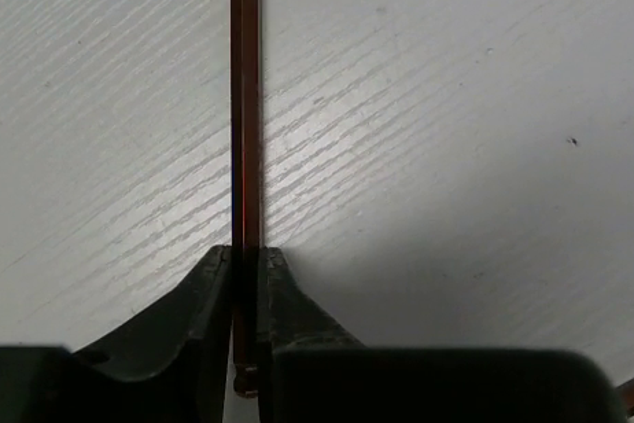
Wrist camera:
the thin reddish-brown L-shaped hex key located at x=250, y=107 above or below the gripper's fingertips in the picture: above
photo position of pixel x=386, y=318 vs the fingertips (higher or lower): lower
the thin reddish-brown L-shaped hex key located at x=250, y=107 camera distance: 6 inches
